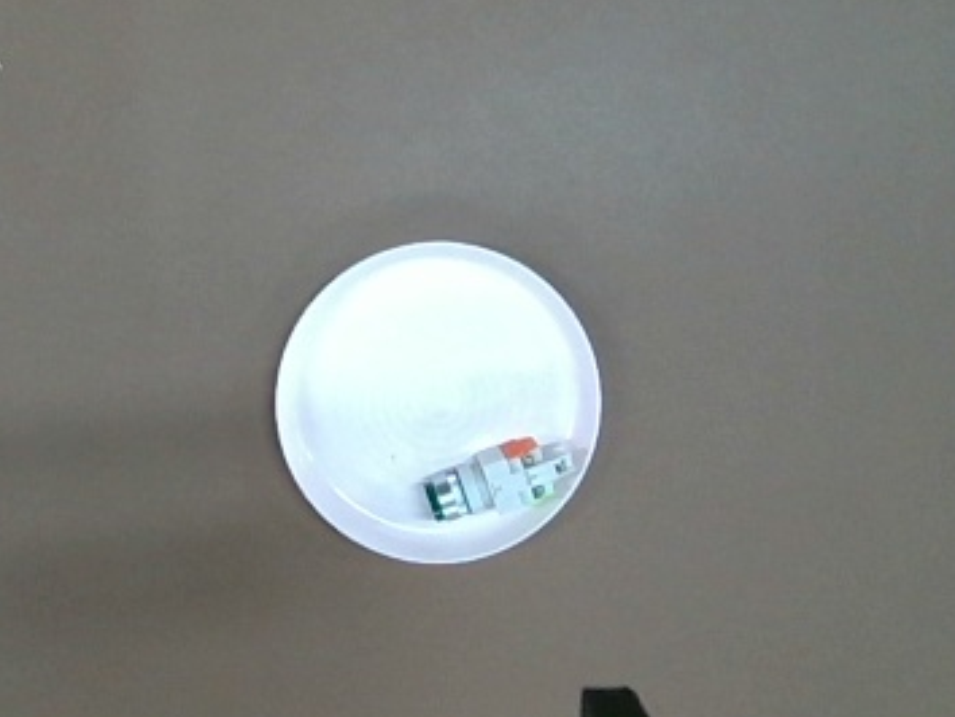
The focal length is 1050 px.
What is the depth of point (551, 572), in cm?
61.6
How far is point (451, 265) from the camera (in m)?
0.596
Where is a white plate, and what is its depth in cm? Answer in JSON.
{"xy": [435, 354], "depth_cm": 60.3}
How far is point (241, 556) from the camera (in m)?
0.621
